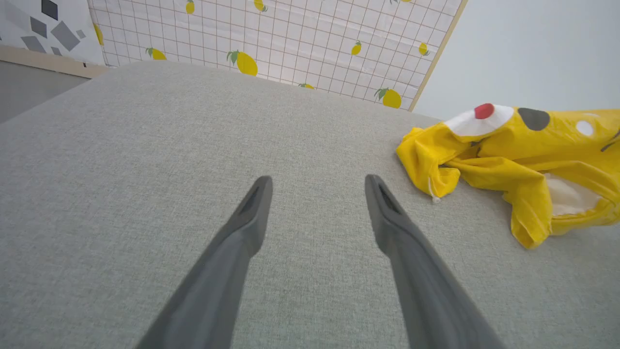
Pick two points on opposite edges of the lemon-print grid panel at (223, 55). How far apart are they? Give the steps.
Real size ≈ 126.0 cm
Endpoints: (102, 55), (439, 55)
Size in pixels = 439 − 102 = 337 px
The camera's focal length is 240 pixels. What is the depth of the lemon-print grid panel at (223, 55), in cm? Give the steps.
Distance from the camera = focal length × real size / size in pixels = 240 × 126.0 / 337 = 89.7 cm
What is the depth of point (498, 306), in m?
0.178
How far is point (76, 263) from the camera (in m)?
0.144
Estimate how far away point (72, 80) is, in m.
0.909
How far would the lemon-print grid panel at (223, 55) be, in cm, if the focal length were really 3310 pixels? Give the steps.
Distance from the camera = focal length × real size / size in pixels = 3310 × 126.0 / 337 = 1237.6 cm
